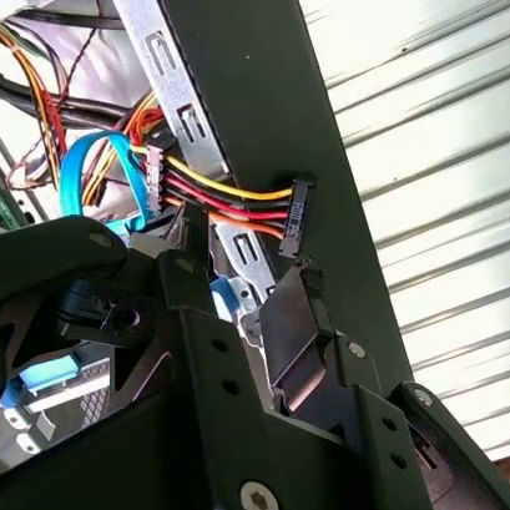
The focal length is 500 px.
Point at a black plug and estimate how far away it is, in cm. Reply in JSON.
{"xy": [297, 212], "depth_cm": 15.3}
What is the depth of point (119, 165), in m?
0.320
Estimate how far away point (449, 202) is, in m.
0.348
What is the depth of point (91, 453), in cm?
6.6
